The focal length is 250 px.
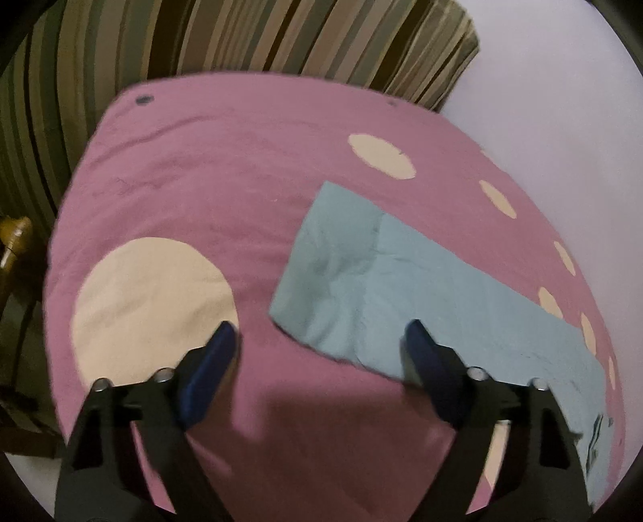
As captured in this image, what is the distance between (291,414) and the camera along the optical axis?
10.4cm

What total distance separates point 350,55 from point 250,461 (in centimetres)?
74.3

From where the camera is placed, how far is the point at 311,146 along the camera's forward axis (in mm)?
261

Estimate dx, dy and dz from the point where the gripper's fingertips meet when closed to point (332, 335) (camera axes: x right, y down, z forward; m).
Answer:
(0.006, 0.006, 0.000)

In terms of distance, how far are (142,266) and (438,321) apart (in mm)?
193

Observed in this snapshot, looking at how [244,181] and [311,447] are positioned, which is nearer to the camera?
[311,447]

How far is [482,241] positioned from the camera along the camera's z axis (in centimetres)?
27.1

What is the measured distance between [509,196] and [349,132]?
1.416 feet

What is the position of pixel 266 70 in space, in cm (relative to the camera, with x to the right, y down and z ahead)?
(-12.8, -44.1, 43.7)

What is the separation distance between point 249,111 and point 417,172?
0.246m

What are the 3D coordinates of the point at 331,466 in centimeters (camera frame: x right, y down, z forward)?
(0.5, 10.3, 9.2)

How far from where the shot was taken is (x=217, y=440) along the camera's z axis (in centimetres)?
8.4

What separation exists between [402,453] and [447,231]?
8.91 inches

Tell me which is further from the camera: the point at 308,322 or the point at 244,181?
the point at 244,181

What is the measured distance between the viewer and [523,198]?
19.96 inches

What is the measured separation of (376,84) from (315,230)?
68.4cm

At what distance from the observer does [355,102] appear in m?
0.436

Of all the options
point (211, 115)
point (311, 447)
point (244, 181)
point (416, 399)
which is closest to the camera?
point (311, 447)

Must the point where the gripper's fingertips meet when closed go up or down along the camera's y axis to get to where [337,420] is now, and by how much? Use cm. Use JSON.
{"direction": "down", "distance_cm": 4.7}

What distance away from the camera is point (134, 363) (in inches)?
3.41

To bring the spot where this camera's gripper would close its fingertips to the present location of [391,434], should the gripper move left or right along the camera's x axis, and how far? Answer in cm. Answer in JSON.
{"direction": "right", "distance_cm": 4.0}

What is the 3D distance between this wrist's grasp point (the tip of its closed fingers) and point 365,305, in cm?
3.1

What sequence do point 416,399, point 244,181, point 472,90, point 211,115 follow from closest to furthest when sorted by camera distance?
point 416,399 → point 244,181 → point 211,115 → point 472,90

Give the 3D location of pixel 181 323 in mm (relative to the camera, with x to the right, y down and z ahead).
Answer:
(-71, 32, 109)

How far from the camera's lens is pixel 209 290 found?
12.6cm

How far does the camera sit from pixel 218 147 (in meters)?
0.207
